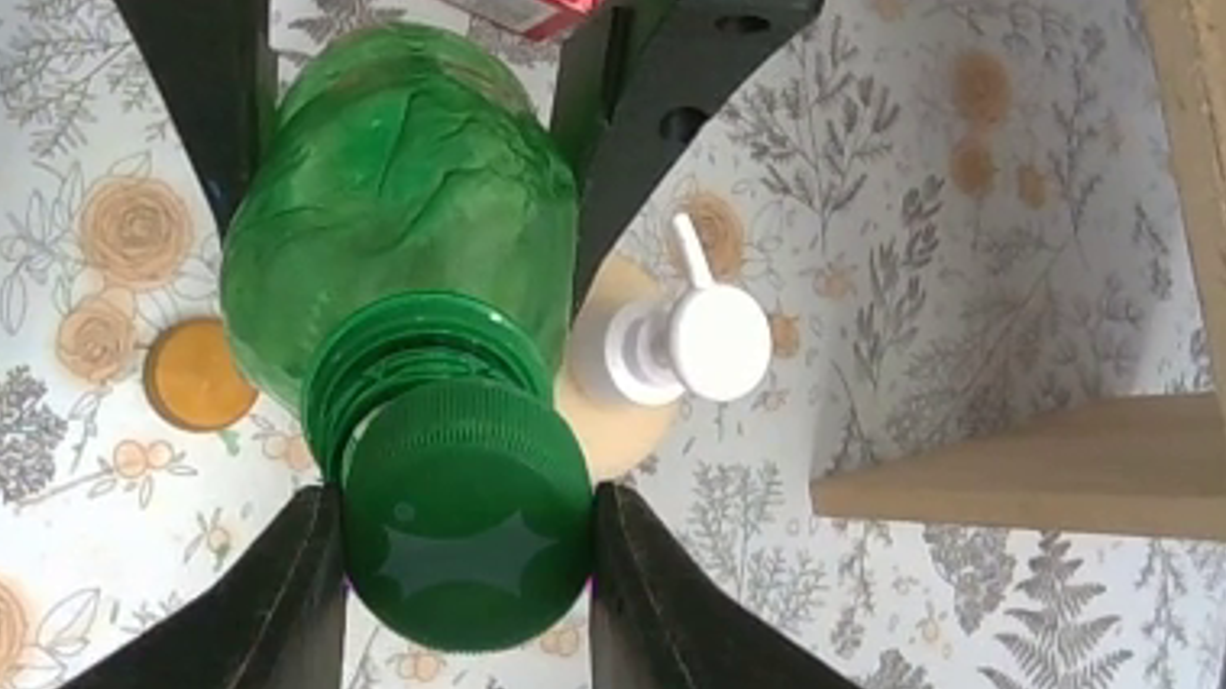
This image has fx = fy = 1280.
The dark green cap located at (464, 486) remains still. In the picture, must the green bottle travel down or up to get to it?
Down
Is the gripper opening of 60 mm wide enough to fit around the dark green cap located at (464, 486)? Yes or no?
Yes
